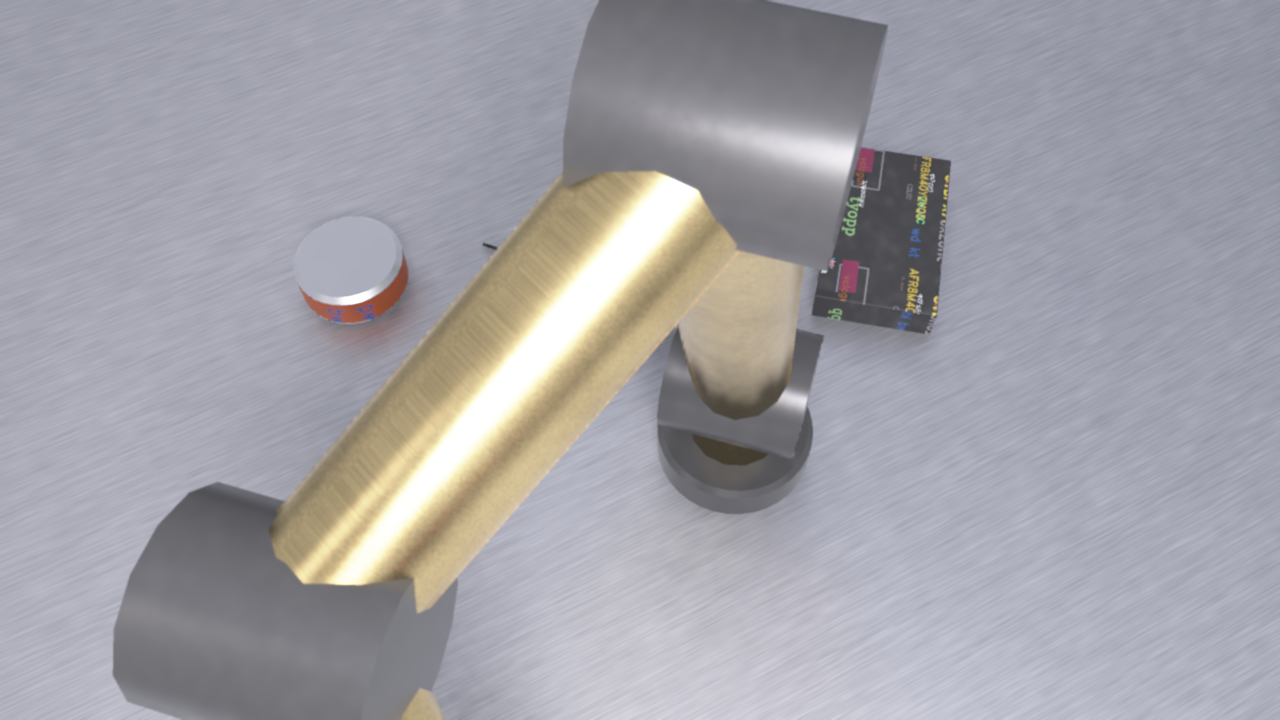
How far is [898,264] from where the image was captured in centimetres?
91.2

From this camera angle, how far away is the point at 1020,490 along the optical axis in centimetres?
84.3

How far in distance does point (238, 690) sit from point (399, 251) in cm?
56.3

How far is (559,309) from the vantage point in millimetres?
383

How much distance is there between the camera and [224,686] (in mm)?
392

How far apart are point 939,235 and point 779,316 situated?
1.388 ft

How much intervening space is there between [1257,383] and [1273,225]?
158 millimetres

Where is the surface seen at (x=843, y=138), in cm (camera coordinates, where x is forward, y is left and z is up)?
(35.9, -6.2, 6.8)

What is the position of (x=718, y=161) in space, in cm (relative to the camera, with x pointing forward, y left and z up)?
(37.0, -2.5, 6.3)

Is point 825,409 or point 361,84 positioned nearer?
point 825,409

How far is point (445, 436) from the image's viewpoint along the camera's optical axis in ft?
1.28

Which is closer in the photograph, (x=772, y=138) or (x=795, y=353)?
(x=772, y=138)

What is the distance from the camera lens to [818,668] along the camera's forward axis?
0.78 meters

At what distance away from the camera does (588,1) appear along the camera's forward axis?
1.11 m

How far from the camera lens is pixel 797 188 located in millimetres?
367

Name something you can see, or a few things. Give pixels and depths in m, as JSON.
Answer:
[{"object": "can", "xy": [351, 269], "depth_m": 0.906}]

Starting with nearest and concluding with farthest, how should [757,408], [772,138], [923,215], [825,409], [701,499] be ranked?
[772,138] < [757,408] < [701,499] < [825,409] < [923,215]

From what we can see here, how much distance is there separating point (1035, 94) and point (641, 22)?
0.76 metres
